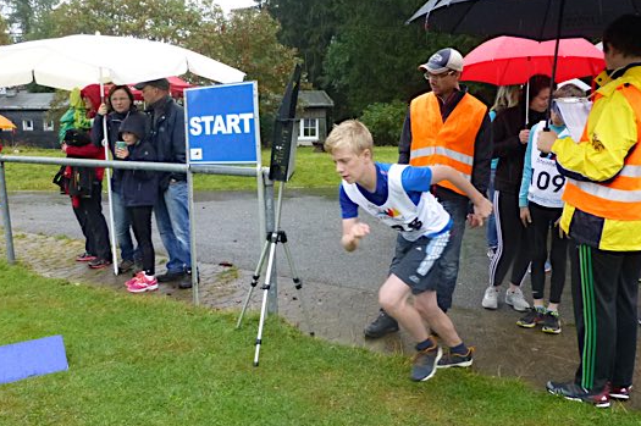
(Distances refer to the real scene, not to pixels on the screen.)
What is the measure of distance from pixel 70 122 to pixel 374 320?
4.22 metres

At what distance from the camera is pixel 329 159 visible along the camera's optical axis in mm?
17080

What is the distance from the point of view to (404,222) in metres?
3.45

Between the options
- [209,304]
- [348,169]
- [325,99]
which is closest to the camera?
[348,169]

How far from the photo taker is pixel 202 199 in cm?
1152

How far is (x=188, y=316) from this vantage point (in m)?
4.69

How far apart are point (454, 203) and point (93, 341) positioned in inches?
111

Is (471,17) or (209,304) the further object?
(209,304)

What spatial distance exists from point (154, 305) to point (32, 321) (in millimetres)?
982

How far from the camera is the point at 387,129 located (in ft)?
114

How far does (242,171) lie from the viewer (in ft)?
14.1

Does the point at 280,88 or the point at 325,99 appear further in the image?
the point at 325,99

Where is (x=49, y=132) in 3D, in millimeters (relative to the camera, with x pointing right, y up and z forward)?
(-19555, 5820, 41007)

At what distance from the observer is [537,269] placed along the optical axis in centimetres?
472

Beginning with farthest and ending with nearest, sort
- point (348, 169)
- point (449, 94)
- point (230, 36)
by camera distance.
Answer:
point (230, 36), point (449, 94), point (348, 169)

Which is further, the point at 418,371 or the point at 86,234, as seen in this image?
the point at 86,234

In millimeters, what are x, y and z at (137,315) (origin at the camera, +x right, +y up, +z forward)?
(-1529, -856, 4737)

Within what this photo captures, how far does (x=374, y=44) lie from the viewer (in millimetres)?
38420

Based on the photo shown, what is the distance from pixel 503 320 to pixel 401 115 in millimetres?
31292

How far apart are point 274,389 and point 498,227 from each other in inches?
99.1

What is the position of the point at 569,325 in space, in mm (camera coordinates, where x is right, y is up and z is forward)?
(1967, -891, 4667)

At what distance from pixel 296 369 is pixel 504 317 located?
6.54 ft

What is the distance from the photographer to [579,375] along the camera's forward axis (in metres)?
3.43
